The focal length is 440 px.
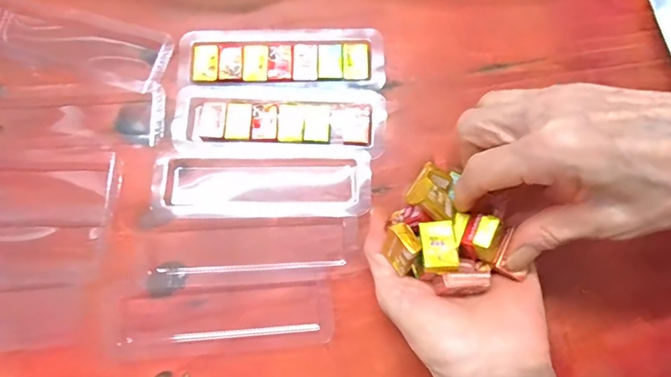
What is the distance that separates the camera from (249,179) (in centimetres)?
28.8

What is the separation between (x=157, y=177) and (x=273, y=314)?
0.12 meters

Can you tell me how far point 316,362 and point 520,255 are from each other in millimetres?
133

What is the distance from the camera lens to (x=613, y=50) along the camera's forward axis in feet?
1.01

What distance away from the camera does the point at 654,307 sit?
0.898ft

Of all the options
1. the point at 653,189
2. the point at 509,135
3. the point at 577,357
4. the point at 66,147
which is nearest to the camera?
the point at 653,189

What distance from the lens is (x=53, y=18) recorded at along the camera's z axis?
31.1 cm

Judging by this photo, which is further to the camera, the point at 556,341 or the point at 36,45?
the point at 36,45

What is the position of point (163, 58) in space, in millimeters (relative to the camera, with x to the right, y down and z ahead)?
(-117, -89, 299)

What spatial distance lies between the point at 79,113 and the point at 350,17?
198 millimetres

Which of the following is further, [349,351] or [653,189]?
[349,351]

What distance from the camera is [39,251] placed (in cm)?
28.1

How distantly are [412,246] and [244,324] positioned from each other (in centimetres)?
12.1

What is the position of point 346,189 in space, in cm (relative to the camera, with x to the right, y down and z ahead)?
(0.7, 0.1, 28.5)

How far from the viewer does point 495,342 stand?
207 millimetres

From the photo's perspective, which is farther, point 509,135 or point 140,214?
point 140,214

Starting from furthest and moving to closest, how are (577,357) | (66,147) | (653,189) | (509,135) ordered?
1. (66,147)
2. (577,357)
3. (509,135)
4. (653,189)

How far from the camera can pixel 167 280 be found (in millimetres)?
277

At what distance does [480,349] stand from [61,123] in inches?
11.61

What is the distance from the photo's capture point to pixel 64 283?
0.28 meters

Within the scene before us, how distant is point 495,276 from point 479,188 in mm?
56

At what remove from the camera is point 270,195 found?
0.29 meters

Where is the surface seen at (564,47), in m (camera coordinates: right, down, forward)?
(0.160, -0.099, 0.309)
